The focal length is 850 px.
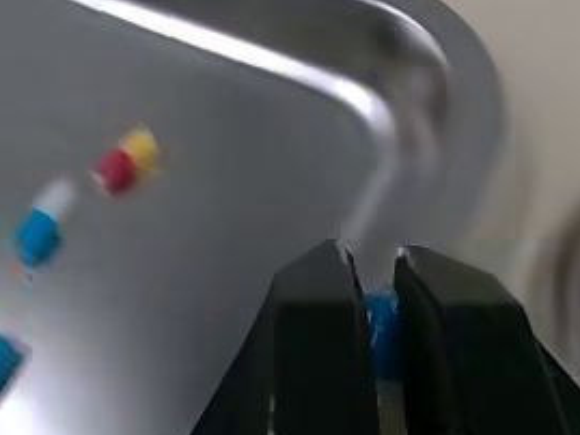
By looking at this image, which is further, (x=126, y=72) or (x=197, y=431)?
(x=126, y=72)

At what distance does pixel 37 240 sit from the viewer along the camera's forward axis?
215 mm

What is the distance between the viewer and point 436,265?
0.297ft

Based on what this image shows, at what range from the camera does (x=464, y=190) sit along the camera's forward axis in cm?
19.9

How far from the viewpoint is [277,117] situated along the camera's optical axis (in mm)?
240

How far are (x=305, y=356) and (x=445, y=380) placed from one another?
0.012 meters

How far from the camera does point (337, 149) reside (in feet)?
0.763

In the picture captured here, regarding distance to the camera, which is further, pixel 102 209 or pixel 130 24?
pixel 130 24

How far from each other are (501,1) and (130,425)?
169mm

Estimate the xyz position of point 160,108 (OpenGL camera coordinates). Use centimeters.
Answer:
(-3.7, 3.1, -24.2)

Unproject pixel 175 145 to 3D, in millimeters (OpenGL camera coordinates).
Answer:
(-32, 20, -235)

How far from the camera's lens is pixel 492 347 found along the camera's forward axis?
2.90 inches

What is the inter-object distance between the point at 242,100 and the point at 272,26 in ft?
0.077

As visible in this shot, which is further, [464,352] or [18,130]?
[18,130]

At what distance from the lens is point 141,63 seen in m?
0.252

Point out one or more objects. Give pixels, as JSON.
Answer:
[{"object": "blue-white capsule", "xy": [376, 328]}]

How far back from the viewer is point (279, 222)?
22.0 cm

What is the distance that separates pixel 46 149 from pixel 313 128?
0.075 m
